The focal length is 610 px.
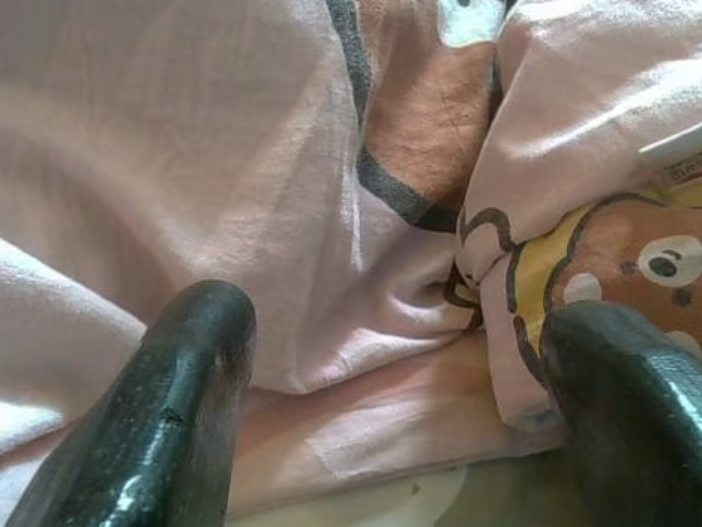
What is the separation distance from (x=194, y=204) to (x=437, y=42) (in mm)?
99

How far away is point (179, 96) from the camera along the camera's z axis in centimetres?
13.9

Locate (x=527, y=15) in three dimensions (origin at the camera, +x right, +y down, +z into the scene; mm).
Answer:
(48, -68, 166)

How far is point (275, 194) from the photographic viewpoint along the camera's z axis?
0.500 feet

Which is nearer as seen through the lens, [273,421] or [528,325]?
[528,325]

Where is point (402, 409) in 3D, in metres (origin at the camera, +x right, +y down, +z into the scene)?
(0.015, 0.043, 0.177)

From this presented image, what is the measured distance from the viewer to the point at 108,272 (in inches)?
5.34

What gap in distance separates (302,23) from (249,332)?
0.285 ft

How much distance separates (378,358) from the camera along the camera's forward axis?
179mm

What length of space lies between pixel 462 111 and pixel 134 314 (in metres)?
0.11

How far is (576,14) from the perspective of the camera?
15.6 centimetres

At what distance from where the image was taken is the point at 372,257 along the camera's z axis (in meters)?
0.18

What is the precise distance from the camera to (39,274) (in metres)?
0.12

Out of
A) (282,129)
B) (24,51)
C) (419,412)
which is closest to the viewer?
(24,51)

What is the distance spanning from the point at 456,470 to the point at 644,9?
5.28 inches

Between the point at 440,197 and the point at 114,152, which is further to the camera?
the point at 440,197

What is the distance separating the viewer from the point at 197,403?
68mm

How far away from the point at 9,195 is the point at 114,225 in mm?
21

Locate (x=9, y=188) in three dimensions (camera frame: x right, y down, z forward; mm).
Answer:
(-71, -16, 125)

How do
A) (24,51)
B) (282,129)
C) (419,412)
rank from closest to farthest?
(24,51) → (282,129) → (419,412)

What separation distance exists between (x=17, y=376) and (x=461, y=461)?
0.396 feet

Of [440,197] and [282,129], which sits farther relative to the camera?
[440,197]

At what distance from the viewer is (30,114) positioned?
12.8 cm
